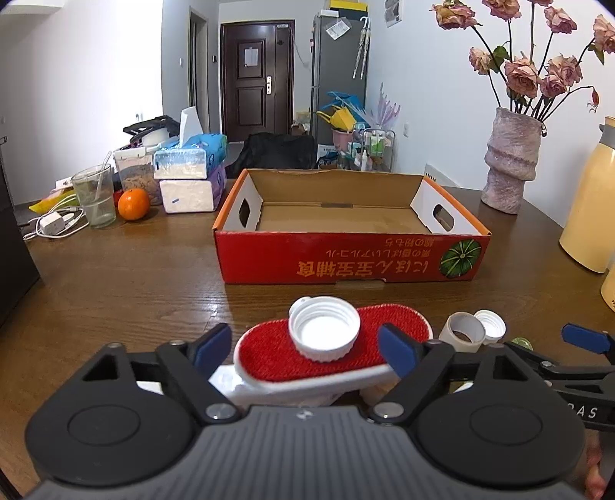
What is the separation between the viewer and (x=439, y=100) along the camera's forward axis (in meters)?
1.276

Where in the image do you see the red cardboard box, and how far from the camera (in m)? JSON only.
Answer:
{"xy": [346, 260], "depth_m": 0.312}

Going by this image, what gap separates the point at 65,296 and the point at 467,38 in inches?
64.01

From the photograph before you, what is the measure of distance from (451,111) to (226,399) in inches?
60.68

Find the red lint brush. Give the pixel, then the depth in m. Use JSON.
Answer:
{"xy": [272, 352], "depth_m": 0.166}

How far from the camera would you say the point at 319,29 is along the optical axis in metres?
2.241

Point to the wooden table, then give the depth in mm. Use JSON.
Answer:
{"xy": [127, 285], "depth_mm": 318}

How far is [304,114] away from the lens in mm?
4115

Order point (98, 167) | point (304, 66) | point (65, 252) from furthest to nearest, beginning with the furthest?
point (304, 66) > point (98, 167) > point (65, 252)

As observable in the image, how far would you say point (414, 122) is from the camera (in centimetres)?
160.3

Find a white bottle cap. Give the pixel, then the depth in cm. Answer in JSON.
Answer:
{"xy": [324, 334], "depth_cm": 16.1}

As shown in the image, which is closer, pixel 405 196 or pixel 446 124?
pixel 405 196

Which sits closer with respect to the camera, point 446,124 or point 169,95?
point 446,124

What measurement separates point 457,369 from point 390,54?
2.514 metres

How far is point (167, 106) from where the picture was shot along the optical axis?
7.557 feet

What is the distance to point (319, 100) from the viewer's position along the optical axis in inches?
105.26

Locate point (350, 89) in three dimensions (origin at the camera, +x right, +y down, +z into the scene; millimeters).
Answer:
(470, -1762, 2631)

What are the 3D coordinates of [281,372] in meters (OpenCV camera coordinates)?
(-0.014, 0.066, 0.155)

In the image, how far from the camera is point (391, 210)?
51.4 centimetres

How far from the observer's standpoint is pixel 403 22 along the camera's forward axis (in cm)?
147.2

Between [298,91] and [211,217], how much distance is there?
173.98 inches
